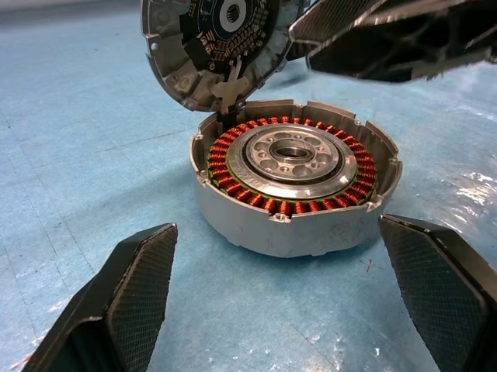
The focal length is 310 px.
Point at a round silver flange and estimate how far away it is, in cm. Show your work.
Location: (283, 160)
Opposite edges: (227, 161), (355, 161)
Apparent size = 355 - 227 = 128 px
Real size ~ 5.8 cm
Distance = focal length * real size / apparent size = 310 * 5.8 / 128 = 14.0 cm
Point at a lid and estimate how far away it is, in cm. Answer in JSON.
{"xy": [214, 50], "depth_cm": 14.0}
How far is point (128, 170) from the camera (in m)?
0.17
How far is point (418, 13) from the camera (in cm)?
7.0
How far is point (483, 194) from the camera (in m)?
0.16
